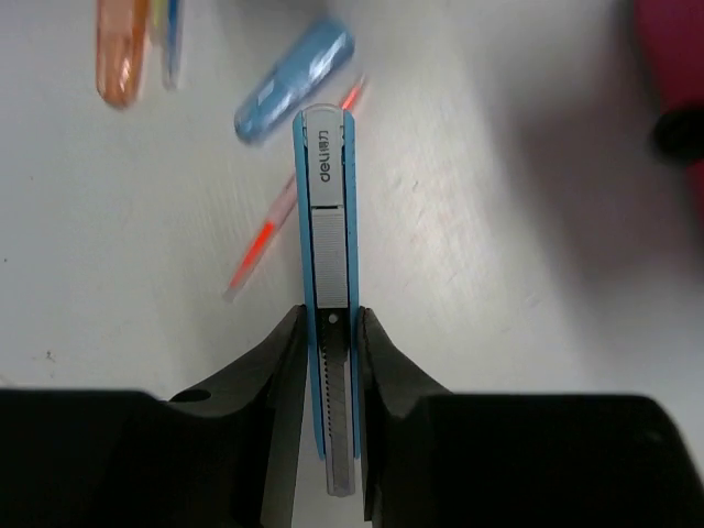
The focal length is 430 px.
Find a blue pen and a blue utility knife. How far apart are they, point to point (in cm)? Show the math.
Blue pen: pixel (169, 72), depth: about 25.7 cm
Blue utility knife: pixel (323, 129), depth: about 11.8 cm
Difference across the image: about 13.0 cm
Depth difference = 25.7 - 11.8 = 13.9 cm
Straight-line distance = sqrt(difference across the image^2 + depth difference^2) = sqrt(13.0^2 + 13.9^2) = 19.0 cm
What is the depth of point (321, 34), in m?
0.245
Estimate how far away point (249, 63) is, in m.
0.257
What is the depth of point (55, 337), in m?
0.264
